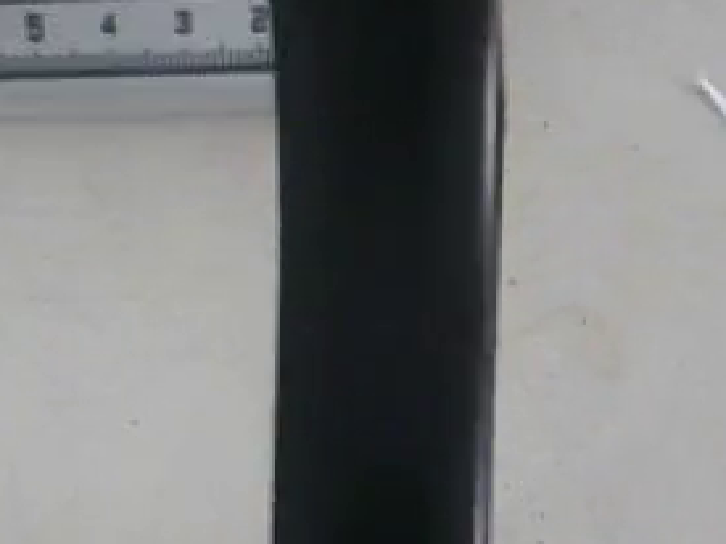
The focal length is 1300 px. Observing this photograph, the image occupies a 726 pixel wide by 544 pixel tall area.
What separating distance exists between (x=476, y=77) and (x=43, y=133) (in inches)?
5.39

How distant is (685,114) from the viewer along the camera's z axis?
7.92 inches

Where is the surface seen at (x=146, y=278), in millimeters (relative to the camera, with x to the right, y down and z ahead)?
(-36, 1, 218)

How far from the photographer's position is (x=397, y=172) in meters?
0.10

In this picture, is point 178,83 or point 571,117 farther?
point 571,117

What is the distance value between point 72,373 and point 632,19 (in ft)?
0.35

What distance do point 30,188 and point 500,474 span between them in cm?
9.2

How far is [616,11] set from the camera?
0.20 metres

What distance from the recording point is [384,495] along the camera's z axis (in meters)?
0.10

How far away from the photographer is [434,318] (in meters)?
0.10

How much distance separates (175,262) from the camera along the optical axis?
0.711 feet

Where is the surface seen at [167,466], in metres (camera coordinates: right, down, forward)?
(-0.033, 0.033, 0.219)

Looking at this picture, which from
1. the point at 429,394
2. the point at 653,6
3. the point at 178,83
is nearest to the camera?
the point at 429,394

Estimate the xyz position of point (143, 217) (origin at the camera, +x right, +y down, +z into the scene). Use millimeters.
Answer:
(-36, -9, 217)

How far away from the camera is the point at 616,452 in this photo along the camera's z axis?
206 millimetres

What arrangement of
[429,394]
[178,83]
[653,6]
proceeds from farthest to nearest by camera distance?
[653,6]
[178,83]
[429,394]

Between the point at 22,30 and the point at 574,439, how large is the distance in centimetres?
10.3

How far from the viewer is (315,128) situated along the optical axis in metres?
0.10

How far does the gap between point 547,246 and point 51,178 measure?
0.08 meters

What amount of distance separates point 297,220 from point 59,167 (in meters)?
0.13

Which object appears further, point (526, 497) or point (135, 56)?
point (526, 497)

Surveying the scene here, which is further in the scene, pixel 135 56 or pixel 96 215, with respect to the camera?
pixel 96 215

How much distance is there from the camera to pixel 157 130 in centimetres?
21.6
